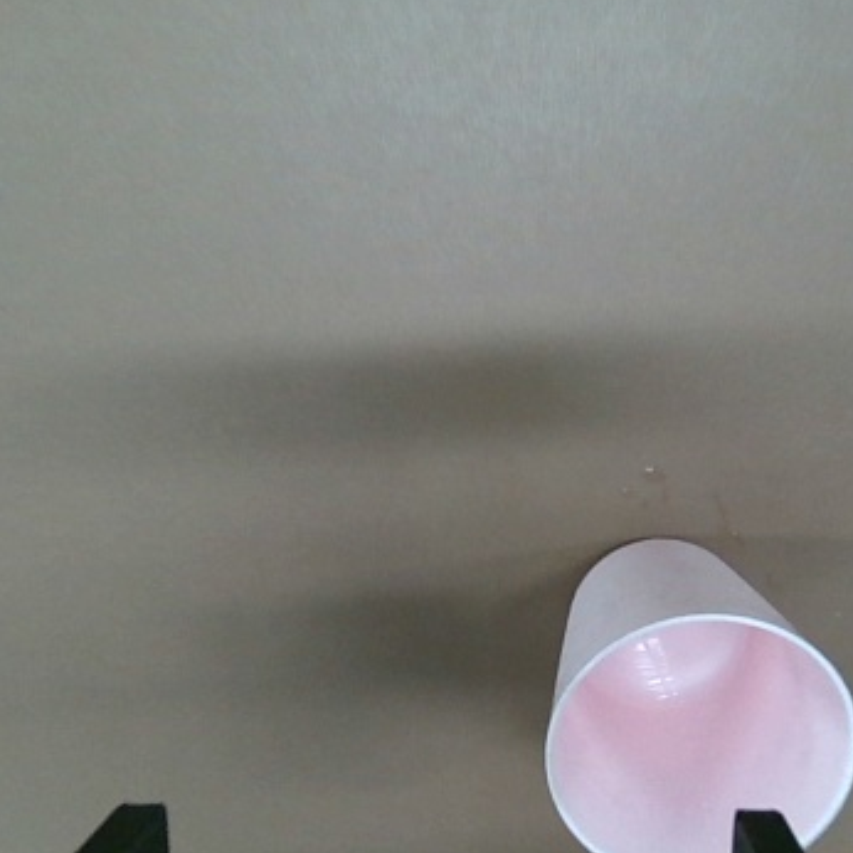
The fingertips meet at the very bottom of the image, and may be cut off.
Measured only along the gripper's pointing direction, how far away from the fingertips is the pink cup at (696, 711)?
about 13.4 centimetres
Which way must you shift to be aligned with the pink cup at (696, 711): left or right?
right
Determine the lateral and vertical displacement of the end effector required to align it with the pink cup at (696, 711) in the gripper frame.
6.7 centimetres to the right, then 2.5 centimetres down
